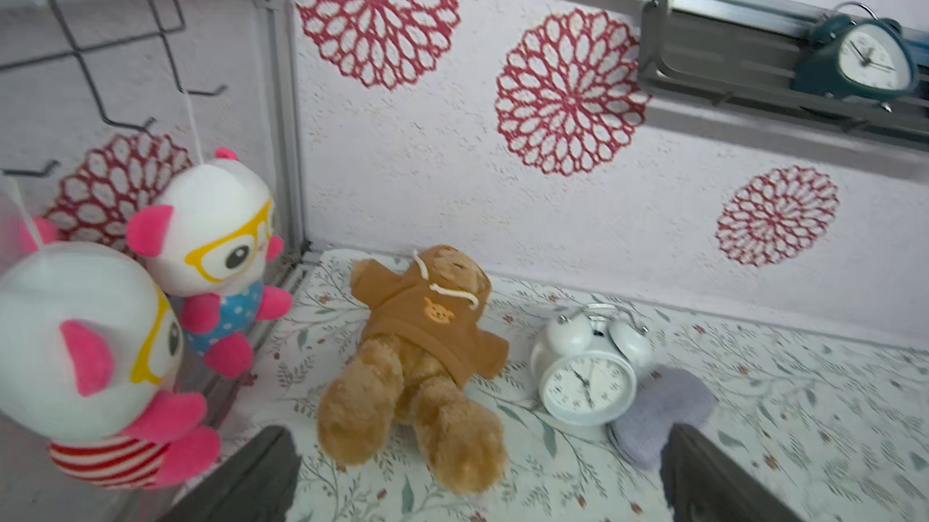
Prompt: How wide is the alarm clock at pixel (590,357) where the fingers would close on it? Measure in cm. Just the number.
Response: 11.9

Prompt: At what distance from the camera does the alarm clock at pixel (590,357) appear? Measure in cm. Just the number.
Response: 40.0

